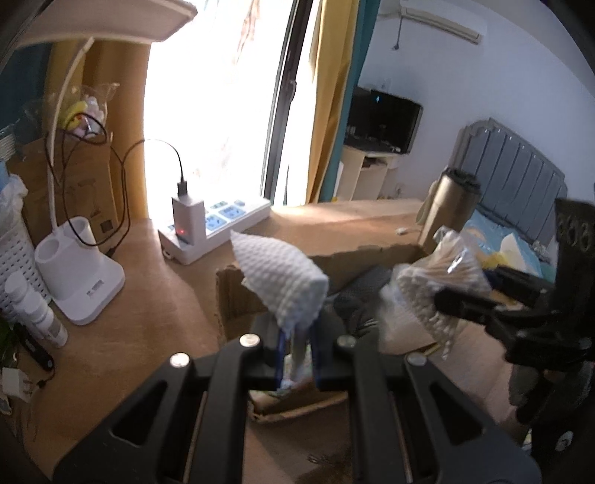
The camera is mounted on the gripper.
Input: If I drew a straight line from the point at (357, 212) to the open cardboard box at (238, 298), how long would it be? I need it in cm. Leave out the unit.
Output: 34.7
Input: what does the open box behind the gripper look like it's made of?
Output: Brown cardboard
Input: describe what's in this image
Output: A gripper holds a white textured cloth over an open box on a desk by a bright window, with a lamp, a power strip, and a bed and monitor in the background.
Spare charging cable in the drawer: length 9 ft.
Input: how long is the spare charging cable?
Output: 9 ft
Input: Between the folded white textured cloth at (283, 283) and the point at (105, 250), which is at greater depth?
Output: point at (105, 250)
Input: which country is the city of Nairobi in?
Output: Kenya
